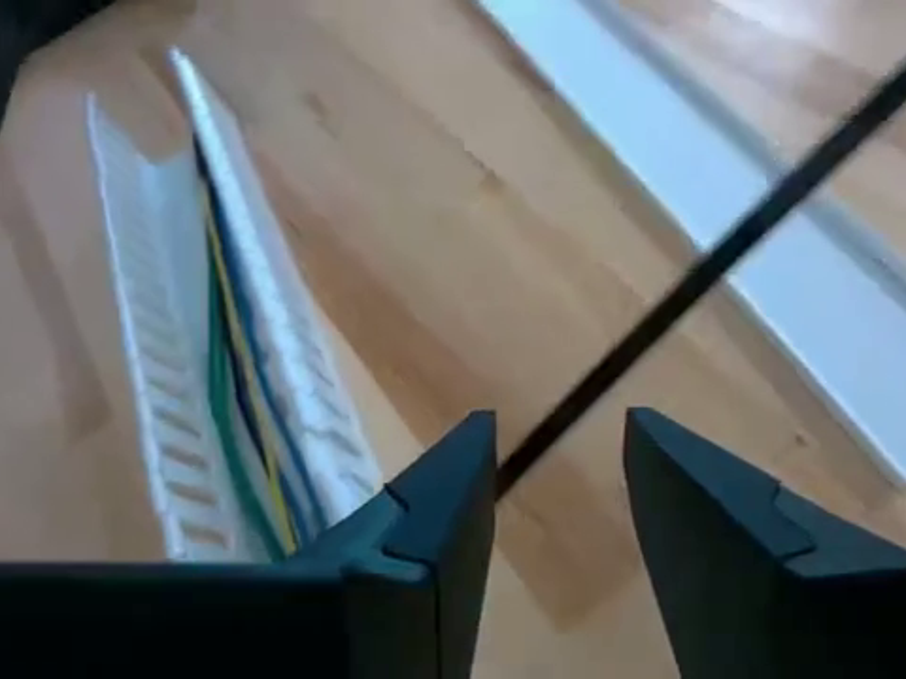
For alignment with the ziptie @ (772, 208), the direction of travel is right.
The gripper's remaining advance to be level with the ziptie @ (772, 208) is 13.5 cm.
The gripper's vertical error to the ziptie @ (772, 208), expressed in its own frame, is 2.2 cm up.
